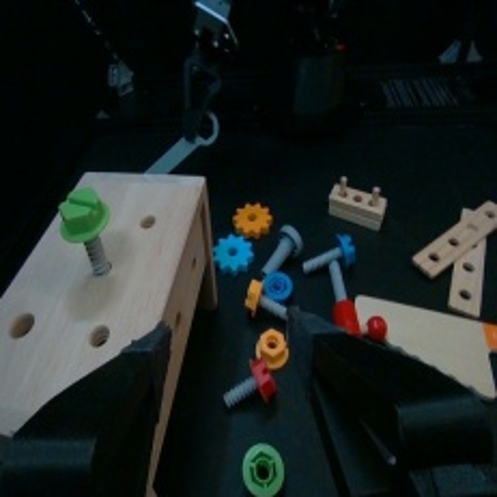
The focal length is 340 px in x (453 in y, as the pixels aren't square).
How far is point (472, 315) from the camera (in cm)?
33.6
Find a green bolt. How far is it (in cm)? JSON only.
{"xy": [263, 463], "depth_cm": 26.0}
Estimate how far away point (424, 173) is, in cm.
48.5
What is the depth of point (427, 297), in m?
0.36
